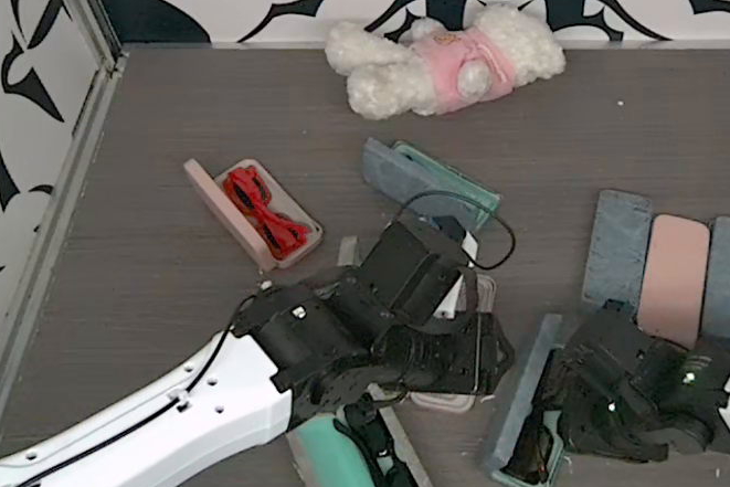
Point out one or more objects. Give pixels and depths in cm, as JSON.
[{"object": "grey case black sunglasses", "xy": [529, 454], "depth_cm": 83.9}, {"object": "pink case thin glasses", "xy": [672, 302], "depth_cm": 94.2}, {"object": "grey case white glasses", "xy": [622, 219], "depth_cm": 100.5}, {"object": "pink case red glasses", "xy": [246, 194], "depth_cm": 102.9}, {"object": "white pink plush toy", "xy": [433, 65], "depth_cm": 107.9}]
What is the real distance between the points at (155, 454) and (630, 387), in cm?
36.5
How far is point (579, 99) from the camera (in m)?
1.173
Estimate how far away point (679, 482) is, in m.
0.843
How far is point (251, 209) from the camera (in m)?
1.036
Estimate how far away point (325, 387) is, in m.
0.537
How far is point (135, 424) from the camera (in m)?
0.469
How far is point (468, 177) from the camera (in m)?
1.058
